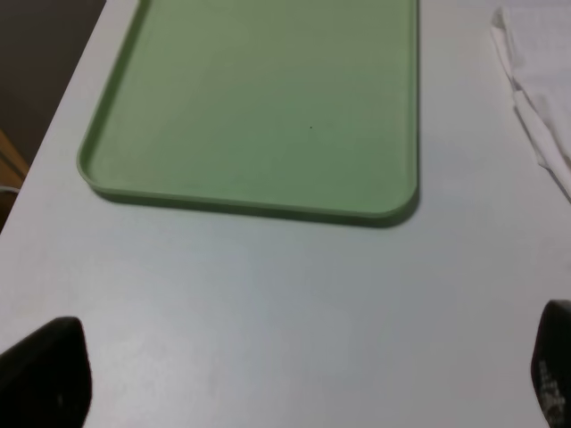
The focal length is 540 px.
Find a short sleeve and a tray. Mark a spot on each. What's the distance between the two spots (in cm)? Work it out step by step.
Short sleeve: at (541, 88), depth ~ 46.9 cm
Tray: at (258, 107), depth ~ 46.3 cm
Difference in the image plane ~ 24.2 cm
Depth difference = 46.9 - 46.3 = 0.6 cm
Distance = sqrt(difference in the image plane**2 + depth difference**2) = sqrt(24.2**2 + 0.6**2) = 24.2 cm
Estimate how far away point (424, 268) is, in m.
0.39
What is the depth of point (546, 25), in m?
0.51
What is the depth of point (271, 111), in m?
0.46
